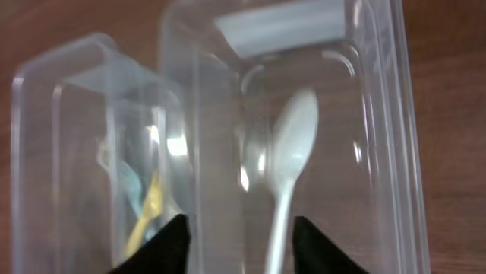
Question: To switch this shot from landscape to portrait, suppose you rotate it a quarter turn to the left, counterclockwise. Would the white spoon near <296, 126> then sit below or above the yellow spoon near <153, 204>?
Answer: above

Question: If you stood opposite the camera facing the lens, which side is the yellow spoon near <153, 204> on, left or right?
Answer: right

